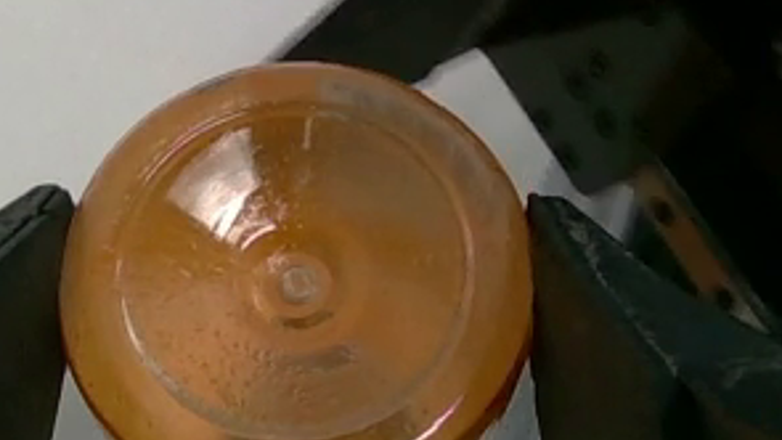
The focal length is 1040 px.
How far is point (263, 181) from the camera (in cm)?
14.5
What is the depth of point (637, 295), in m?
0.102
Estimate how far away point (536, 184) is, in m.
0.504
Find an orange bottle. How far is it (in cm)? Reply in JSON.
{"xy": [295, 263], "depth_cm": 13.9}
